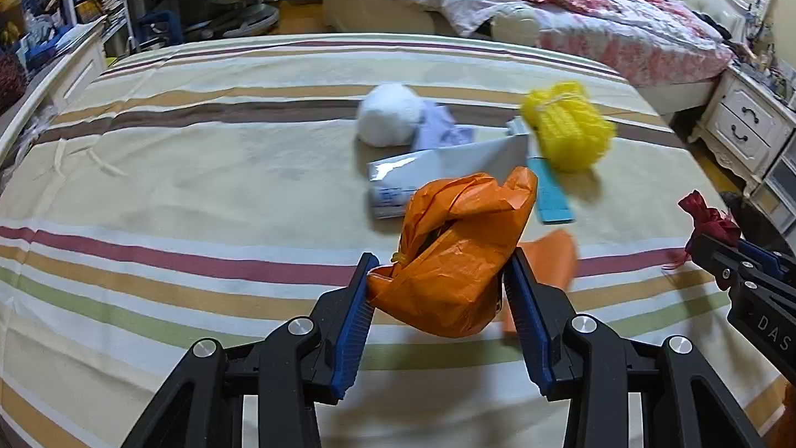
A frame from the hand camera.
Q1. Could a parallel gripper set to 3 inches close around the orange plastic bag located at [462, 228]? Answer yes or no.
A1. yes

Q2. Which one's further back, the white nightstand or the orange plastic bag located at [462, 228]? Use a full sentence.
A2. Out of the white nightstand and the orange plastic bag located at [462, 228], the one further from the camera is the white nightstand.

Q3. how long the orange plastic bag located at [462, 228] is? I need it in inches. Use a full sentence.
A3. From one end to the other, the orange plastic bag located at [462, 228] is roughly 2.0 inches.

